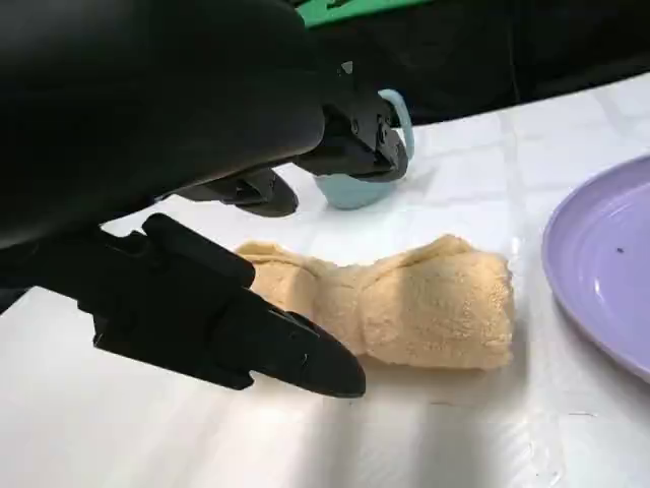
Prompt: distance from camera to point 606,364, in metres? A rough figure will do.
Response: 0.18

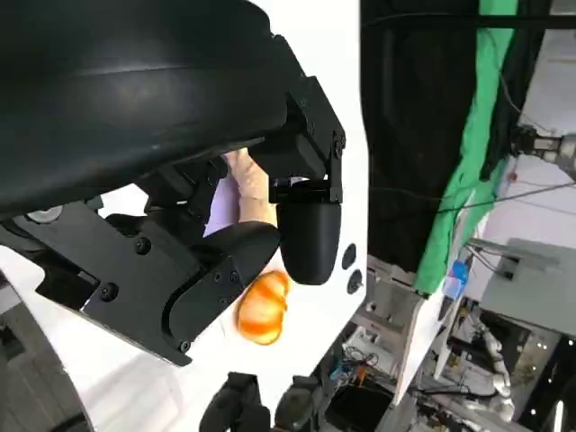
Prompt: distance from camera to point 546,78, in metres? A rough figure will do.
Response: 1.50

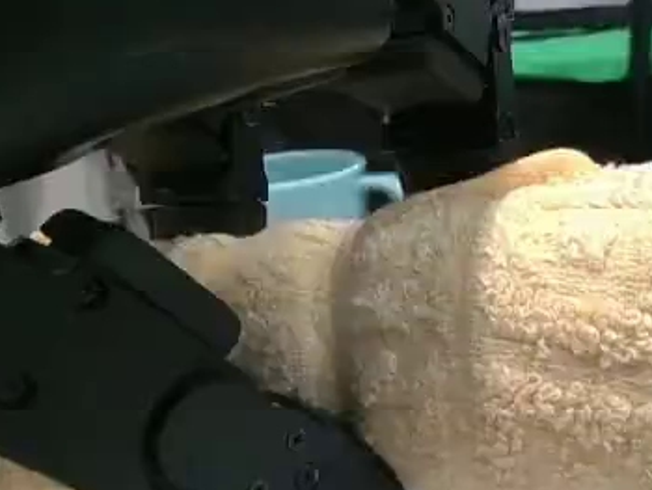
Prompt: distance from camera to point 636,118, in metres? A rough figure will do.
Response: 0.70

